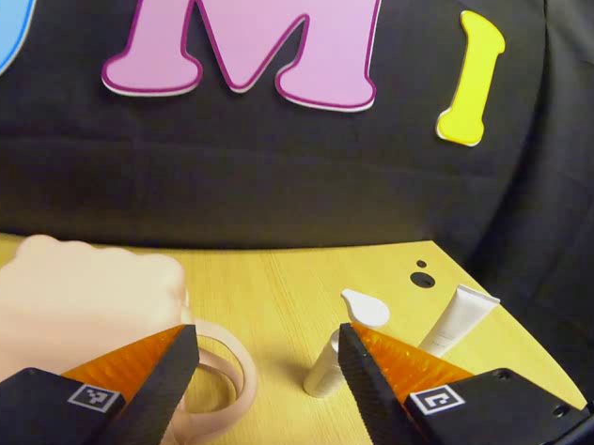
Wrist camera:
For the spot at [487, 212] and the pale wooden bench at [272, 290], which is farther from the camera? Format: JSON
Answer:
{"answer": "spot at [487, 212]"}
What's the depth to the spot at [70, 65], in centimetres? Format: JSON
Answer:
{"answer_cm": 24.3}
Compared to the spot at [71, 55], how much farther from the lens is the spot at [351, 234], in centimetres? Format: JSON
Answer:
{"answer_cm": 38.9}
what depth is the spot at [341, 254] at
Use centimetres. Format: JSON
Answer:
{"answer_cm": 60.4}
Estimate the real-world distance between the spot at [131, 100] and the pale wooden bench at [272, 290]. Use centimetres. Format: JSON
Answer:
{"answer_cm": 37.7}
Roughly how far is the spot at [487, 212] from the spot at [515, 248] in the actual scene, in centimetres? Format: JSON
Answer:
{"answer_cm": 17.4}
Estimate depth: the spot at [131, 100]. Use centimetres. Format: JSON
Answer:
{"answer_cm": 31.1}
